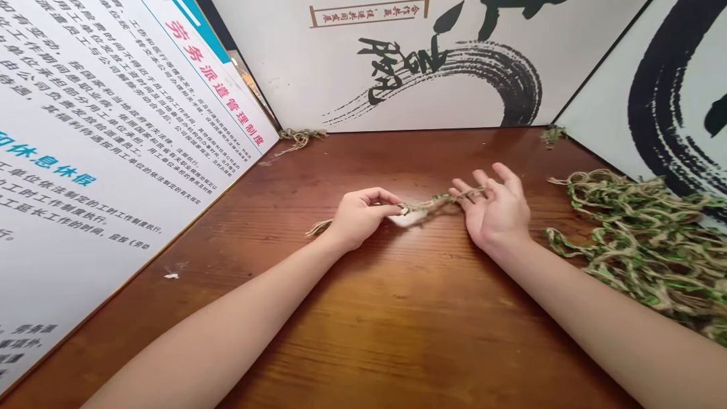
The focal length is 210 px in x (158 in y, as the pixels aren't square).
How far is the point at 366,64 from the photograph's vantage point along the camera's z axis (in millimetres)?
397

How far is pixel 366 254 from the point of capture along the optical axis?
31.7cm

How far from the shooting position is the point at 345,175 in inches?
17.39

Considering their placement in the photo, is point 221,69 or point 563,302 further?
point 221,69

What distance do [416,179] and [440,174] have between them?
0.056 meters

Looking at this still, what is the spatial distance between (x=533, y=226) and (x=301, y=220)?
36.0 cm

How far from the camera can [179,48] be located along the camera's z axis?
11.59 inches

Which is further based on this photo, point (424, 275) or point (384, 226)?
point (384, 226)

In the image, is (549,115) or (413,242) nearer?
(413,242)

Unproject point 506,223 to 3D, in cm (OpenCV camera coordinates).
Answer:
(16.7, 2.8, 25.0)

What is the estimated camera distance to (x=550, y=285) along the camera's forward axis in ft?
0.746

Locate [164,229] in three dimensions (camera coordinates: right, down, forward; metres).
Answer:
(-0.317, 0.051, 0.349)

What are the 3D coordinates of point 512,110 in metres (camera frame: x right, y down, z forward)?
(0.354, -0.296, 0.473)

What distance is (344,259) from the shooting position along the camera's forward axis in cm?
31.5

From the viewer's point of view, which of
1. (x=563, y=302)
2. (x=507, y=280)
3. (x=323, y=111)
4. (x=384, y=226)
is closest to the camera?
(x=563, y=302)

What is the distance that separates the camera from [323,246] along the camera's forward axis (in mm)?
261

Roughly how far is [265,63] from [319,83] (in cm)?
11.5

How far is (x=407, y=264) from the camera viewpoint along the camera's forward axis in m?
0.297

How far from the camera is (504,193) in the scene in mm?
266

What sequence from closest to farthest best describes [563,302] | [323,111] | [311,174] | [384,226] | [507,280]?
[563,302] → [507,280] → [384,226] → [311,174] → [323,111]

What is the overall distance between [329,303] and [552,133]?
2.113ft

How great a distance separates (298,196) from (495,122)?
55.0cm

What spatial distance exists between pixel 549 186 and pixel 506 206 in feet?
0.668
